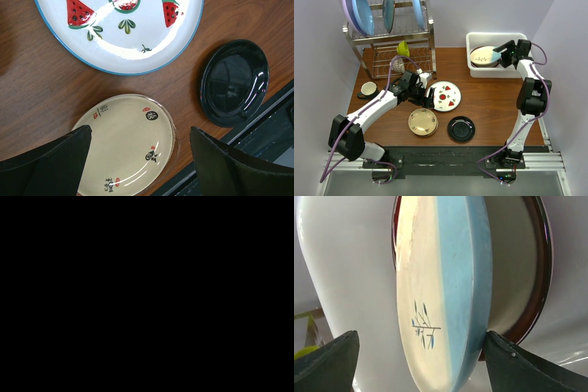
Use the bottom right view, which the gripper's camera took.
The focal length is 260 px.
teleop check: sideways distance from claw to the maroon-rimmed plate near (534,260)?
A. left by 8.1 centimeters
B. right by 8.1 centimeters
B. right by 8.1 centimeters
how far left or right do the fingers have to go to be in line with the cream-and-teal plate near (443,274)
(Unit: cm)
right by 1.6 centimeters
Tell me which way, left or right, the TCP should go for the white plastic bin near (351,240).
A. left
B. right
A. left
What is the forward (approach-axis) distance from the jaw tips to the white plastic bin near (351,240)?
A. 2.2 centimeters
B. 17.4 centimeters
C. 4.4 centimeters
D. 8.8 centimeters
B. 17.4 centimeters
